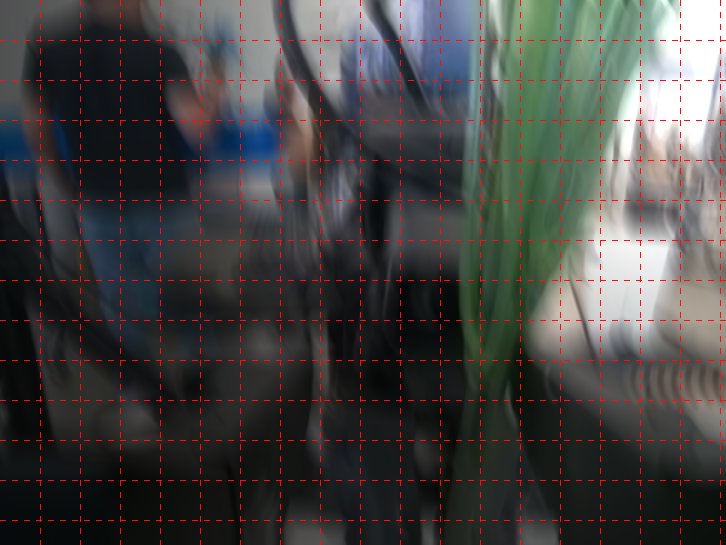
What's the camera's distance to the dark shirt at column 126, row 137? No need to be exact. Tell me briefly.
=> Somewhere near 1477 millimeters.
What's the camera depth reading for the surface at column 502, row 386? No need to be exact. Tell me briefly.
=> Close to 110 millimeters.
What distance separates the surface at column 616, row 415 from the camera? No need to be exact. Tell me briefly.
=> Roughly 69 millimeters.
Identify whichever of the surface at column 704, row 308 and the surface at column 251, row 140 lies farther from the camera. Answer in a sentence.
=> The surface at column 704, row 308 is farther.
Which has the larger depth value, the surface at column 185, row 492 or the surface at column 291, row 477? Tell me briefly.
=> Looks like the surface at column 291, row 477.
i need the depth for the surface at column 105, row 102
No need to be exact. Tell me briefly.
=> Roughly 1433 millimeters.
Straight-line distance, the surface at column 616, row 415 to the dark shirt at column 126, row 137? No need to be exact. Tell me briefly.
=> Straight line: 1654 millimeters.
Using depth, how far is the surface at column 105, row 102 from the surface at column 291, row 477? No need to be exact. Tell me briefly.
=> Estimated: 1631 millimeters.
